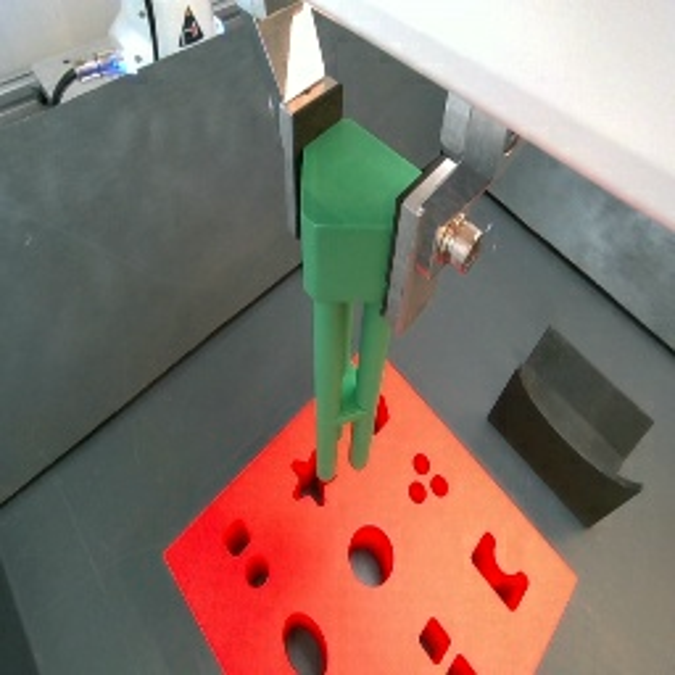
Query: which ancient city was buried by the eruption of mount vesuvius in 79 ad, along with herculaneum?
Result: pompeii
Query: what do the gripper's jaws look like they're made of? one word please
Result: metal
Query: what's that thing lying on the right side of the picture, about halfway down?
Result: it's a dark block with a curved, scooped-out side.
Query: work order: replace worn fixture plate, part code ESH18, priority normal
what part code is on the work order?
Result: part code ESH18
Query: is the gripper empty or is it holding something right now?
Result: it's closed around a green piece and holding it.
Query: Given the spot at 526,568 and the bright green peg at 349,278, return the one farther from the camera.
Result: spot at 526,568
